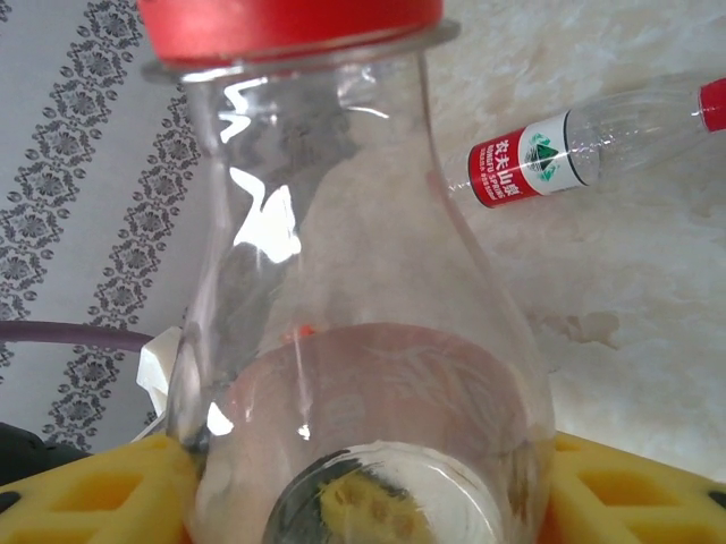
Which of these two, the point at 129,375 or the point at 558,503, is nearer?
the point at 558,503

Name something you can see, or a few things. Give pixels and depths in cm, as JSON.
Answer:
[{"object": "red label", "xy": [567, 149], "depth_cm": 34.3}]

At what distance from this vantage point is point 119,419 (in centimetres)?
68.3

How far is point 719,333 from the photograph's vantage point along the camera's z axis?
283mm

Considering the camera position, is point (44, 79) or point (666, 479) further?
point (44, 79)

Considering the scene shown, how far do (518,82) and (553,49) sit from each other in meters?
0.04

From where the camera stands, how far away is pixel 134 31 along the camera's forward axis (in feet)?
2.06

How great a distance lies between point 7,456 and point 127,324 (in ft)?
1.84

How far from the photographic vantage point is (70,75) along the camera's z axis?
59.1cm

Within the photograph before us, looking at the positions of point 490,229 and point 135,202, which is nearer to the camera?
point 490,229

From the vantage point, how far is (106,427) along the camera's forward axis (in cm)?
67.1

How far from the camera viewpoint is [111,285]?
653 mm

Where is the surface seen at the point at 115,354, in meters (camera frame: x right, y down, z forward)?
(-0.374, 0.117, 0.668)

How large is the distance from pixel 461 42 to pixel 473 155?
10.00 inches

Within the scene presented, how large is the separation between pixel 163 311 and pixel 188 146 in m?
0.26

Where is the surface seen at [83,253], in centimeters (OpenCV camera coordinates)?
(-39.6, -3.3, 62.6)

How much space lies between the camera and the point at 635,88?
0.38m

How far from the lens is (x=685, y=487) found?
0.07 m
